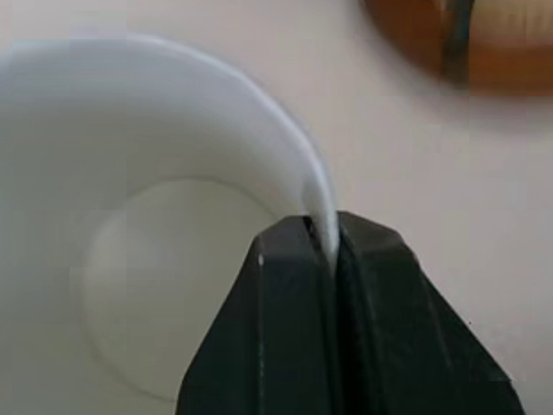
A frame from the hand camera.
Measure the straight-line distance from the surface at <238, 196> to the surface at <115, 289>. 1.4 in
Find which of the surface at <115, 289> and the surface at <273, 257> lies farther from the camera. the surface at <115, 289>
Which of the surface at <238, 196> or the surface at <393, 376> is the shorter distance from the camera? the surface at <393, 376>
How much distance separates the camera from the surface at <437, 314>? 2.8 in
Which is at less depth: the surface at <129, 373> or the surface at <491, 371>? the surface at <491, 371>
